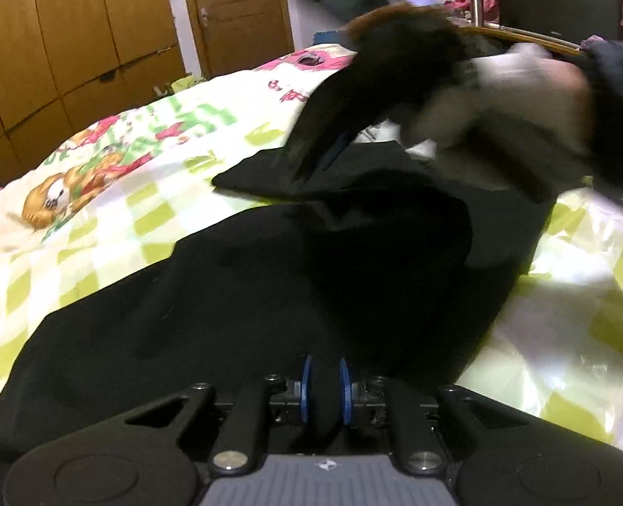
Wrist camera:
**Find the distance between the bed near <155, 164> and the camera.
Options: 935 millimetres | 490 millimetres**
490 millimetres

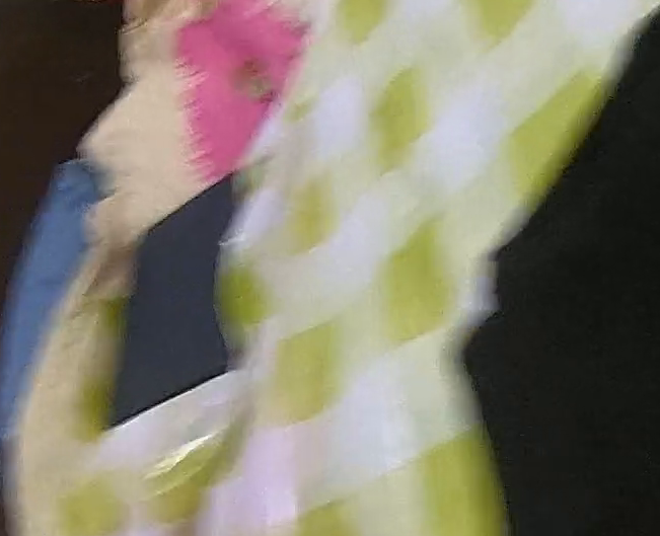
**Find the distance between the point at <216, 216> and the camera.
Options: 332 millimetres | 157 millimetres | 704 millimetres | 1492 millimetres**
704 millimetres

